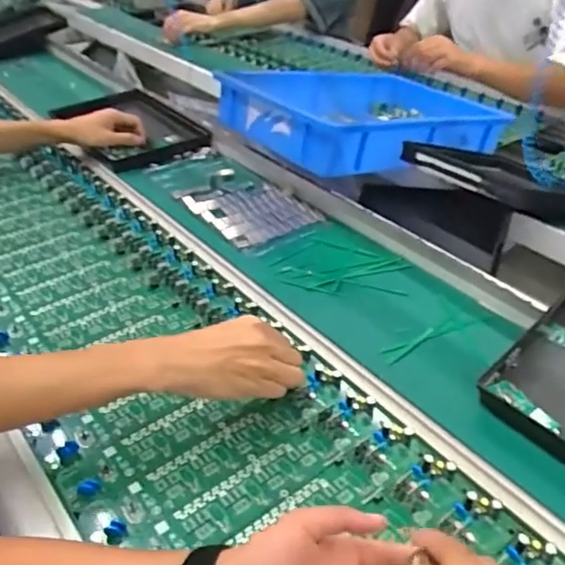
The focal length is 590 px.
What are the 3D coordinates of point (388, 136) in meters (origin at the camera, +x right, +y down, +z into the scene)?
(0.146, -0.200, 0.806)

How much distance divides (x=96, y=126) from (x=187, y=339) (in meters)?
0.654

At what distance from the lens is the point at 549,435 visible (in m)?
0.523

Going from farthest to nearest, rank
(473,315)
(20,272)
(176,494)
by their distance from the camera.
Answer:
1. (20,272)
2. (473,315)
3. (176,494)

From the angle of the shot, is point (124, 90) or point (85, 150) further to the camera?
point (124, 90)

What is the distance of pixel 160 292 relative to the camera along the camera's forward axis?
73.7 centimetres

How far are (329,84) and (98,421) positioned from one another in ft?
2.559

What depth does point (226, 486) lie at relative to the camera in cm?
51.4

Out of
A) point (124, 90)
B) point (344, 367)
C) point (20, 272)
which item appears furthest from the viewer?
point (124, 90)

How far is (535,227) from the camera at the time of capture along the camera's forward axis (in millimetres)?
790

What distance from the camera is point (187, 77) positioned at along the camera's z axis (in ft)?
4.667

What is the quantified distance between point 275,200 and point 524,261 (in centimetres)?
39.5

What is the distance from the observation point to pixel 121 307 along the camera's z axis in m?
0.717

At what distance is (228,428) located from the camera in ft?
1.865

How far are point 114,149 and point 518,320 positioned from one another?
28.84 inches

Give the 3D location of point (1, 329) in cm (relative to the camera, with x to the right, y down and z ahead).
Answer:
(-32.1, 5.4, 67.0)

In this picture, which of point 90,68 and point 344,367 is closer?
point 344,367

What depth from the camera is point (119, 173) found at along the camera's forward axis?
101.3 cm

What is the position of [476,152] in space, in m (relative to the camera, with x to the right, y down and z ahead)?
(0.317, -0.213, 0.959)

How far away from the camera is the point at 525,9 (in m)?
1.270

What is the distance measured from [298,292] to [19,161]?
2.053 feet

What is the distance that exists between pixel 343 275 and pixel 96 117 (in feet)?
1.888

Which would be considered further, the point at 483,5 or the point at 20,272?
the point at 483,5
